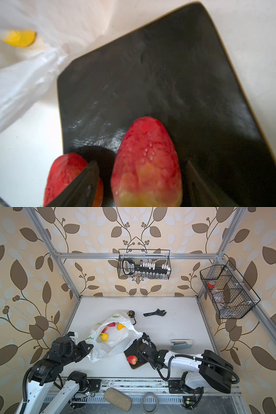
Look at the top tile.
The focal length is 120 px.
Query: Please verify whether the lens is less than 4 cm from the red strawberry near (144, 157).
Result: no
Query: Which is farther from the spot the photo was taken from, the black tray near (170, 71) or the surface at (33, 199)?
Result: My answer is the surface at (33, 199).
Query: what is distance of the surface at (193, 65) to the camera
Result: 11.4 cm or so.
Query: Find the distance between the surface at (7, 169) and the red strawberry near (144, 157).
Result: About 26.2 cm, straight-line.
